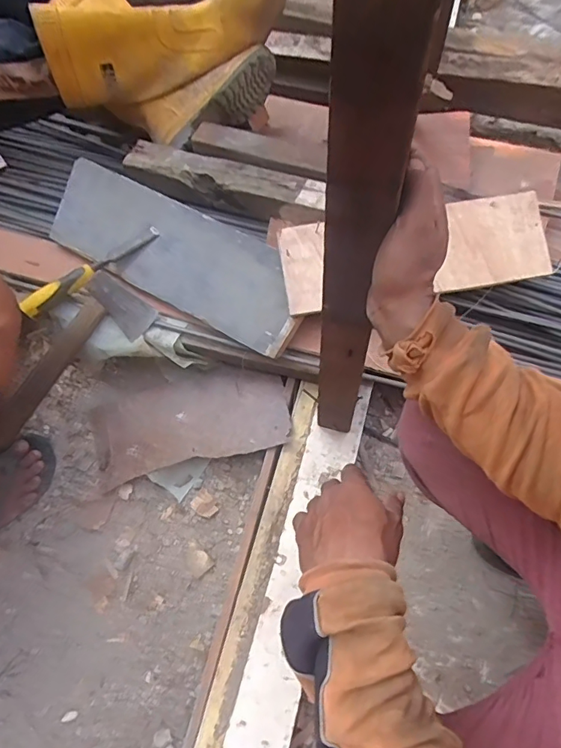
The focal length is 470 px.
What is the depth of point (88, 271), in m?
0.743
